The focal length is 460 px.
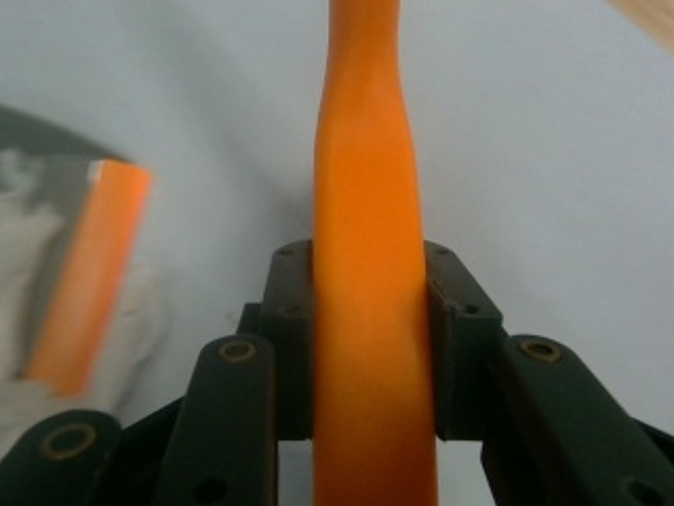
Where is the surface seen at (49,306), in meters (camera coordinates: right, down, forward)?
(-0.093, 0.017, 0.143)

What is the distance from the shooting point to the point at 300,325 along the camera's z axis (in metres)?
0.076

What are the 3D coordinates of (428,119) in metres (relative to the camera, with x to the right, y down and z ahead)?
(0.037, -0.054, 0.186)

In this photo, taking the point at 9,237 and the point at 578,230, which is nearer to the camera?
the point at 9,237

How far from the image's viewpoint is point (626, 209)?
0.610ft

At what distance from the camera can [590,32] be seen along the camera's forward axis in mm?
213

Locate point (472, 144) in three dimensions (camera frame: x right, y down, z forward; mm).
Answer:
(54, -43, 185)

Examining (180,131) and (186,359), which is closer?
(186,359)

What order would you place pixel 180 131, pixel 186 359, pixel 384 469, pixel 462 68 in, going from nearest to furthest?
pixel 384 469, pixel 186 359, pixel 180 131, pixel 462 68

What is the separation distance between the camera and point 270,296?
0.083m

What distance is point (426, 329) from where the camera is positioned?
0.086 meters

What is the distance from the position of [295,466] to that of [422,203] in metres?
0.101

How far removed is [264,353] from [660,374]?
0.526ft

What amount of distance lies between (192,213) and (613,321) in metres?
0.157

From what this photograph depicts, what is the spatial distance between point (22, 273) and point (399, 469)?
5.34 inches

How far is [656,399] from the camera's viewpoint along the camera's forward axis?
16.3 centimetres

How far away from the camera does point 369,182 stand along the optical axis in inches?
3.76

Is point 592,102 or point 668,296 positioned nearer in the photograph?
point 668,296

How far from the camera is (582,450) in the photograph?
5.2 cm

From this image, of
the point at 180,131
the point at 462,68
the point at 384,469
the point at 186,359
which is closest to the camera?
the point at 384,469

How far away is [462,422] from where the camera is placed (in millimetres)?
80

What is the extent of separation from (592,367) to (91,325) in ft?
0.560

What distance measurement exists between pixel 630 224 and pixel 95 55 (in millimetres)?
220
